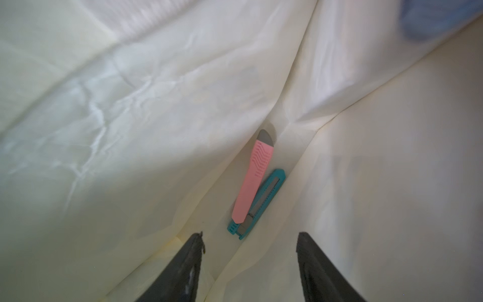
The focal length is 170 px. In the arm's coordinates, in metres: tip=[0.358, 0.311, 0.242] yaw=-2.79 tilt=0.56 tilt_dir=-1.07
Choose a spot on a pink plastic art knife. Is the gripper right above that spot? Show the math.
Pink plastic art knife: at (252, 181)
Going straight down, the gripper lands at: (255, 190)
Offset right in the picture ≈ -0.005 m
Offset up in the picture ≈ 0.016 m
Picture right, in the arm's axes = (cos(yaw), sin(yaw)) = (cos(-2.79), sin(-2.79)) = (-0.939, -0.344)
Picture up, in the arm's axes = (-sin(yaw), cos(yaw)) = (0.344, -0.939)
Move = offset right * picture right + offset up * picture up = -0.005 * (-0.939, -0.344) + 0.016 * (0.344, -0.939) = (0.010, -0.013) m
Goal = tip + move = (0.358, 0.311) + (0.010, -0.013) = (0.368, 0.298) m
Distance to move = sqrt(0.010^2 + (-0.013)^2) = 0.016 m
Lined up (within 0.02 m)? 0.016 < 0.02, so yes
